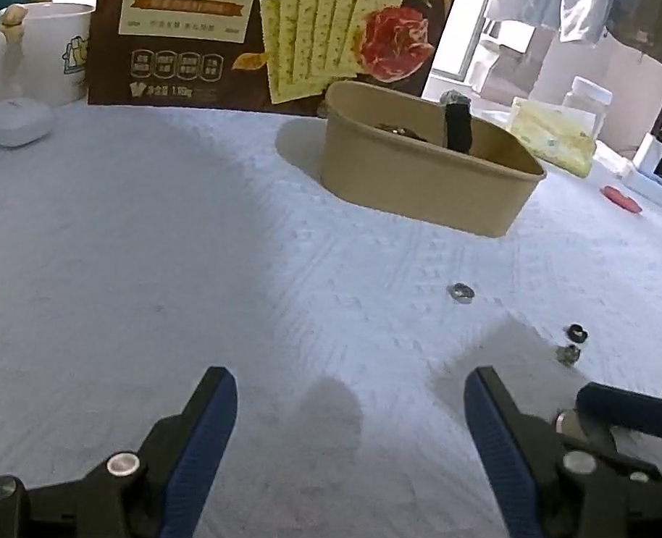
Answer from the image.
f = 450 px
Find the distance between the spot at (187, 524) and the camera.
[A] 0.074 metres [B] 0.042 metres
A
Please determine whether the spot at (497, 516) is closer to the camera than the spot at (14, 433).
[A] Yes [B] No
B
Could you work out the distance between the spot at (187, 524) and the spot at (150, 414)?
[A] 0.141 metres [B] 0.040 metres [C] 0.264 metres [D] 0.075 metres
D
Checking: how far is the spot at (253, 72) from my camera right now?
[A] 0.621 metres [B] 0.214 metres [C] 1.057 metres [D] 0.365 metres
D
Could you tell me how far apart the spot at (361, 263) and the spot at (253, 72) really are?
[A] 0.227 metres [B] 0.128 metres
A
What's the distance between the spot at (14, 433) and the spot at (520, 48)?
[A] 1.688 metres [B] 1.122 metres [C] 2.540 metres
C
